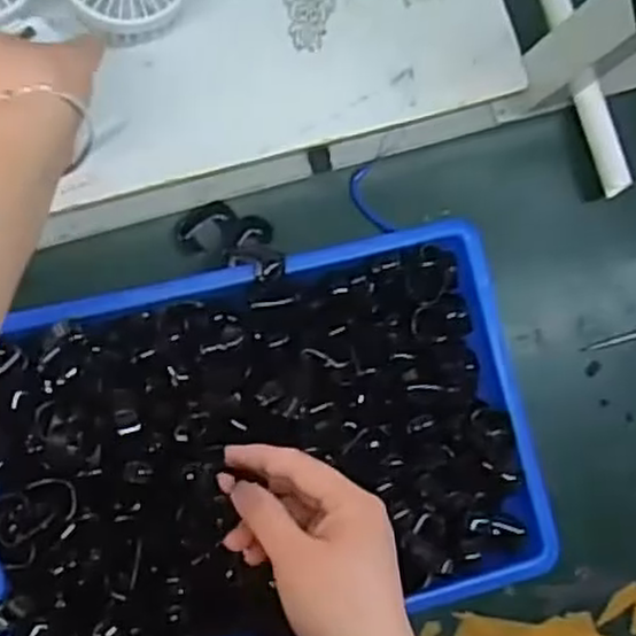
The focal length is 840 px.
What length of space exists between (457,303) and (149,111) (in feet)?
0.841

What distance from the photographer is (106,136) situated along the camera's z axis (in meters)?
0.573

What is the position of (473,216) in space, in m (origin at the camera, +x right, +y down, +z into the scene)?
(0.117, -0.078, 0.660)

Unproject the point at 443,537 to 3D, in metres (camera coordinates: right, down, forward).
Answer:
(0.081, 0.145, 0.559)

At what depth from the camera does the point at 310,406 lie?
0.568 meters

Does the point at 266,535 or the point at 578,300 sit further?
the point at 578,300

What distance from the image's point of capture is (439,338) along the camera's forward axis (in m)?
0.596

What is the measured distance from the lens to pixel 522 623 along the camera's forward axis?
63.2cm

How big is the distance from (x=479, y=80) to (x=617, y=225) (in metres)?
0.163

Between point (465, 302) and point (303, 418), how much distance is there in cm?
14.1

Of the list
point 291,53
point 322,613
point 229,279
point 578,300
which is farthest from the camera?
point 578,300

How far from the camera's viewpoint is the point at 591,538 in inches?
25.70

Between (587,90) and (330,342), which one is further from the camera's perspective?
(587,90)

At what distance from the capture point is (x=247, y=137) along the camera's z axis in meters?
0.599

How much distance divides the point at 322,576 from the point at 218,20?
1.300 ft

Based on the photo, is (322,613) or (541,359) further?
(541,359)

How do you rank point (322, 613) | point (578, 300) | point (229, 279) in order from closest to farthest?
point (322, 613) < point (229, 279) < point (578, 300)

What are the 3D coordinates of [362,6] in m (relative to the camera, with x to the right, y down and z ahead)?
(0.031, -0.228, 0.622)

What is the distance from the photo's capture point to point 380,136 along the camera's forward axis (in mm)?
637

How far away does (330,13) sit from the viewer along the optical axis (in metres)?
0.617

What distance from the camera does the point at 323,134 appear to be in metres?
0.609

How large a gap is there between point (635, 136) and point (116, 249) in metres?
0.412

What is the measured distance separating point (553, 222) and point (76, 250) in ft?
1.197
